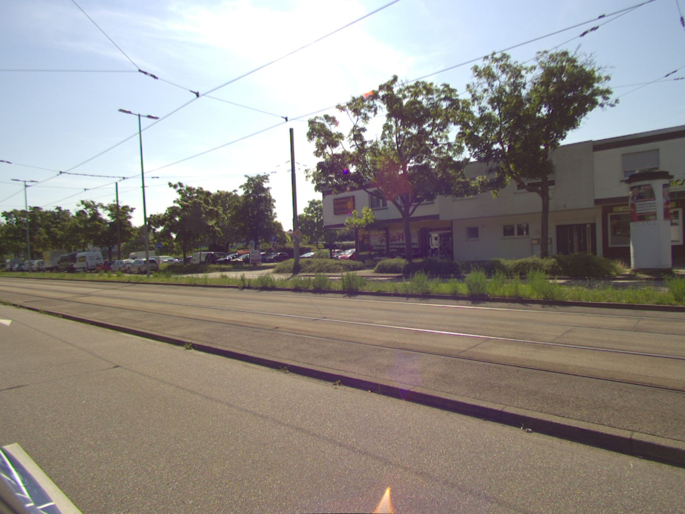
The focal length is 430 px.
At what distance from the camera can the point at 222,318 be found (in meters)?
10.5

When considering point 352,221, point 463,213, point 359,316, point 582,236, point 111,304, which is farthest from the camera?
point 352,221

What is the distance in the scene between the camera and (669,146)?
2200cm

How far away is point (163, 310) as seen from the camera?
492 inches

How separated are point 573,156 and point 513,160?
26.3 feet

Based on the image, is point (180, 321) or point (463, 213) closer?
point (180, 321)

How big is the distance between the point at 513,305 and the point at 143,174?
941 inches

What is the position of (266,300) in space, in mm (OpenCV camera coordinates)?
(-2482, 1391, 14084)

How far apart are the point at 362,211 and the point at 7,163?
869 inches

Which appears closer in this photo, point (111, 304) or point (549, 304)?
point (549, 304)

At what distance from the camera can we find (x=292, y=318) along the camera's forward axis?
390 inches

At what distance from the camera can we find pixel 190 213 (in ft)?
134

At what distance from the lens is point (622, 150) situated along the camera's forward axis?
23441mm

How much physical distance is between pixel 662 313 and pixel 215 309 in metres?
10.7

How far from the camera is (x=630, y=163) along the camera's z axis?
76.2 feet

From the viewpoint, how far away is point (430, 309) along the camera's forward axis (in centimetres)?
1051

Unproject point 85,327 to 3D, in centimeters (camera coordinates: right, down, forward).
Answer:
(-626, 168, 1054)

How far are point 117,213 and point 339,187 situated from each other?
39.6 m

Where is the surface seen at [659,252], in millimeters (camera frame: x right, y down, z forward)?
(12731, -192, 16927)

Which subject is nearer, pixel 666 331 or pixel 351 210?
pixel 666 331

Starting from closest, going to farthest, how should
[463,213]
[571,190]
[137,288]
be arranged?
[137,288]
[571,190]
[463,213]

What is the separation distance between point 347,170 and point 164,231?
27069mm

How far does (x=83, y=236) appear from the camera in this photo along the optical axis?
56.5 metres
